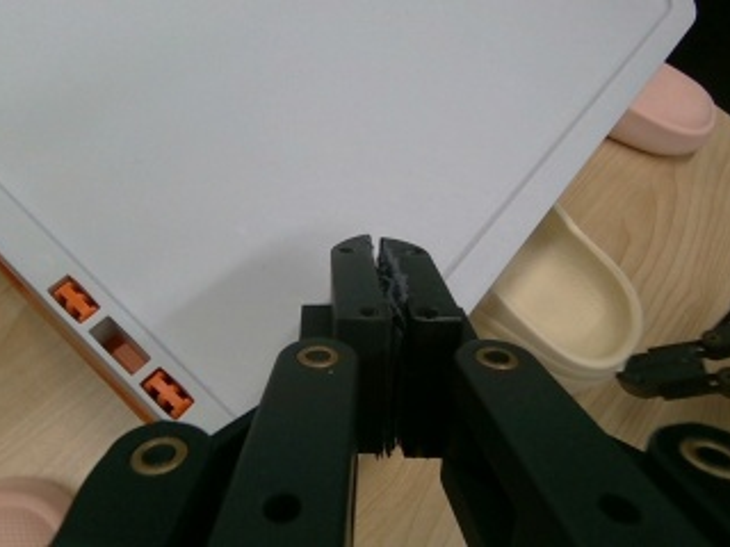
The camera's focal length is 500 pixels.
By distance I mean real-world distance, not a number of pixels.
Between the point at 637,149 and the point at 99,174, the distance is 43 cm.
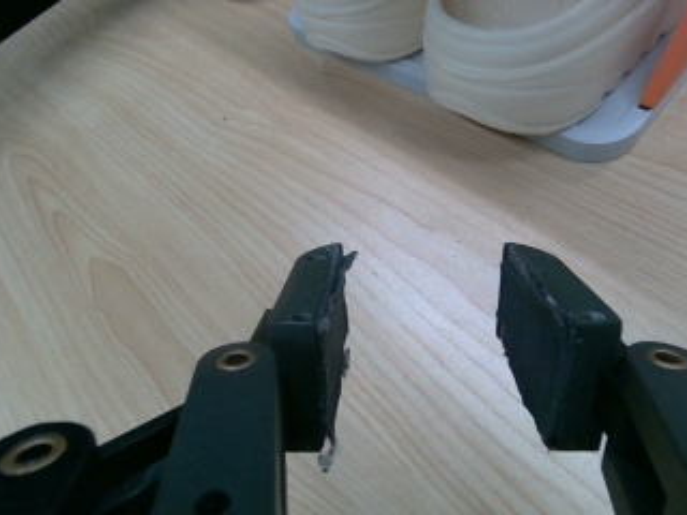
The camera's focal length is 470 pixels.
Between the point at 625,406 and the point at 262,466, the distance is 5 cm.
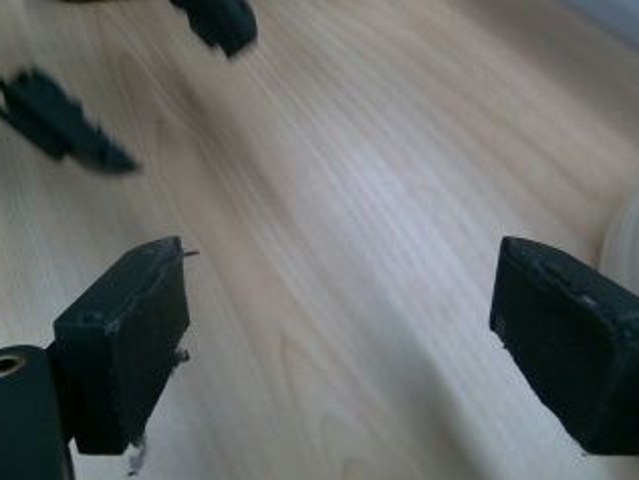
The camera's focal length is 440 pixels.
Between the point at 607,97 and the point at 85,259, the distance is 23 cm.
